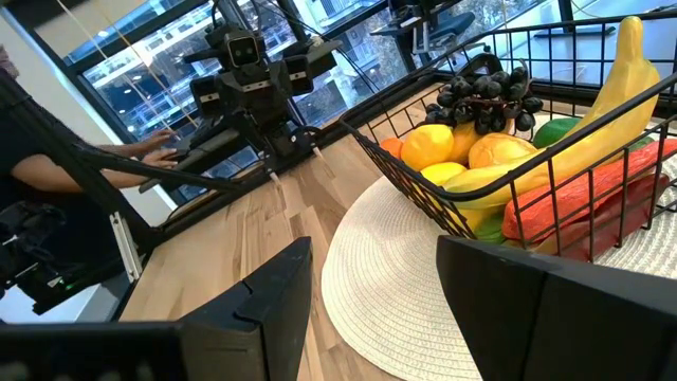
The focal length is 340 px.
- Which direction, left or right, aligns the end effector with the yellow toy banana near 633,75?
- Relative to my fingers, the yellow toy banana near 633,75 is on my right.
- How far is it, along the gripper's heading, from the fingertips to the yellow toy banana near 633,75 in centimetres?
- Measured along the approach axis, the fingertips are short of the yellow toy banana near 633,75 by 15.3 centimeters.
- From fingertips to the carrot near 536,216, what's the distance in centimetres?
- The carrot near 536,216 is located 18.5 centimeters from the end effector's fingertips.
